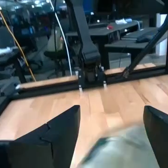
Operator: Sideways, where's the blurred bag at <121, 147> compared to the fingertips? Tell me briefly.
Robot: About 2.0 inches right.
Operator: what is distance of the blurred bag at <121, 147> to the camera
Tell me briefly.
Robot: I'd estimate 14.6 inches.
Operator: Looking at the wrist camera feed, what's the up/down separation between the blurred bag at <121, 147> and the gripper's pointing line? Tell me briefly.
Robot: 8.4 inches down in the wrist view.
